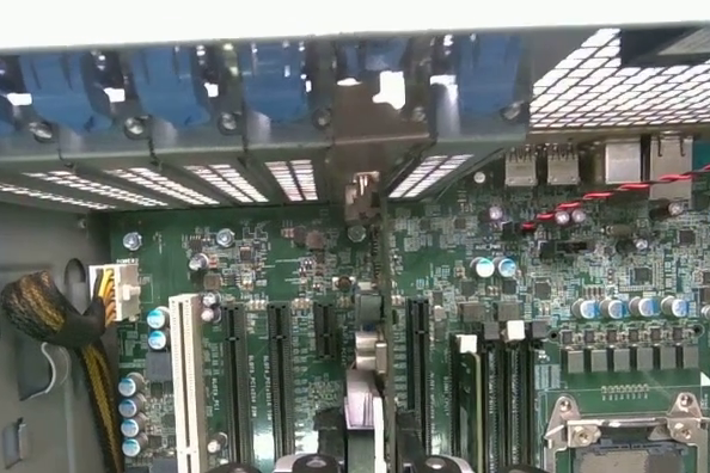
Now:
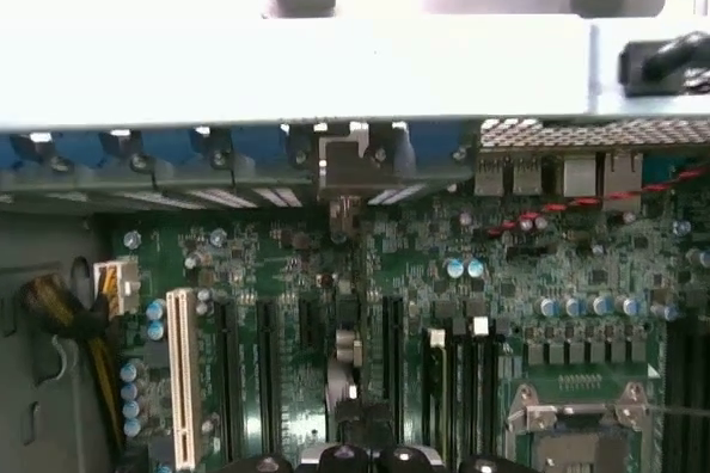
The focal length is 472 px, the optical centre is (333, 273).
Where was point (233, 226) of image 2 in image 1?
[242, 225]
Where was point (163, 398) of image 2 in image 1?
[165, 415]
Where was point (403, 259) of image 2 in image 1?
[427, 259]
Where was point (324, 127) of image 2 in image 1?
[352, 83]
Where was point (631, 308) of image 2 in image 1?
[681, 309]
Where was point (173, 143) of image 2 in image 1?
[175, 100]
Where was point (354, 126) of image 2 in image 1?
[385, 80]
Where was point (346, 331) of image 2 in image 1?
[367, 333]
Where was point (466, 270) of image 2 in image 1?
[497, 269]
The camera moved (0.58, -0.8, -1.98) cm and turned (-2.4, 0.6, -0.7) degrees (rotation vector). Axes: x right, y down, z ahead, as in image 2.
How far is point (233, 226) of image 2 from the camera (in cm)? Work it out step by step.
Match in image 1: (242, 225)
Lens distortion: small
With the camera's turn undone = (242, 225) rotated by (2.4, -0.6, 0.7) degrees = (237, 204)
Shift in y = 204 - 226 = -22 px
Pixels from centre = 204 - 273 = -69 px
Depth = (focal length * move down - pixels from centre * move ahead) / shift = (472 * (-0.8) - (-69) * (-1.98)) / (-22) = (-377.6 - 136.62) / (-22) = -514.22 / (-22) = 23.4 cm
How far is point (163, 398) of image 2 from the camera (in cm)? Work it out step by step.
Match in image 1: (165, 415)
Lens distortion: small
With the camera's turn undone = (165, 415) rotated by (2.4, -0.6, 0.7) degrees = (160, 392)
Shift in y = 392 - 398 = -6 px, too small to triangulate
Estimated depth ≈ 23.4 cm
